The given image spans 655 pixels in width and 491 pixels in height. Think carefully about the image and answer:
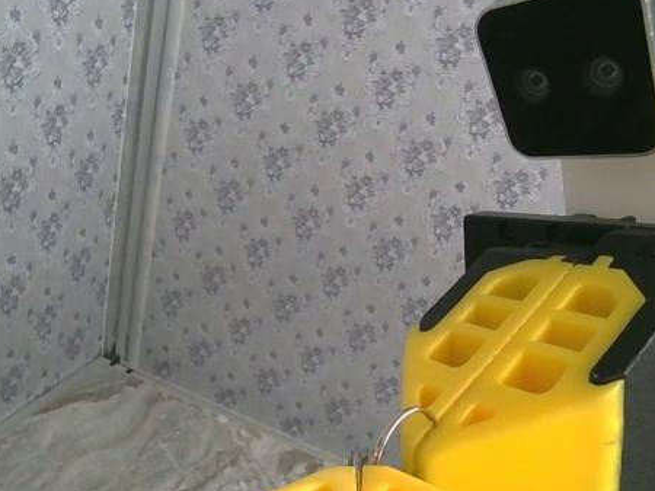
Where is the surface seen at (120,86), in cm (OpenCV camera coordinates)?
(-25.8, -19.7, 73.5)

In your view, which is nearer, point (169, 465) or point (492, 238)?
point (492, 238)

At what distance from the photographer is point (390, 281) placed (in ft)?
2.46

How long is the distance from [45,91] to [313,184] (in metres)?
0.32

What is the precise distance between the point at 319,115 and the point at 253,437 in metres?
0.44

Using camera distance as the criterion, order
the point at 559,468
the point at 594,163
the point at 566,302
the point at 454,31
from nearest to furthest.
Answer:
the point at 559,468, the point at 566,302, the point at 594,163, the point at 454,31

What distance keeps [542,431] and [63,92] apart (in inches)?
26.54

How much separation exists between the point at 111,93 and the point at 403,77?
0.36 m

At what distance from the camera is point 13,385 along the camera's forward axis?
72.6cm

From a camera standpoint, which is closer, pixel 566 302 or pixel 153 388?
pixel 566 302

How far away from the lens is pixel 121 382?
82.4 centimetres

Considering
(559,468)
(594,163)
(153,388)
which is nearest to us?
(559,468)

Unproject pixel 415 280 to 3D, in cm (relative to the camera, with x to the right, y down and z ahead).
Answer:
(11.5, 4.6, 74.0)

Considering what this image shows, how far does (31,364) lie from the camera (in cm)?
74.8

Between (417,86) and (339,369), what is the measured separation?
1.308ft

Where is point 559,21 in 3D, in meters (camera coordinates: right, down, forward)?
(0.052, -0.050, 0.129)

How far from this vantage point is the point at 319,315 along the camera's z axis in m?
0.80

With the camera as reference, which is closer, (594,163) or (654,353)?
(654,353)

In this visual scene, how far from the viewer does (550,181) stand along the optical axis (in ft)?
2.14

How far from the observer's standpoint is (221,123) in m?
0.76

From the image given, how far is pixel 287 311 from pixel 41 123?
38.3 cm

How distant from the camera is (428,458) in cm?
10.2

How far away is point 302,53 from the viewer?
70.3 cm
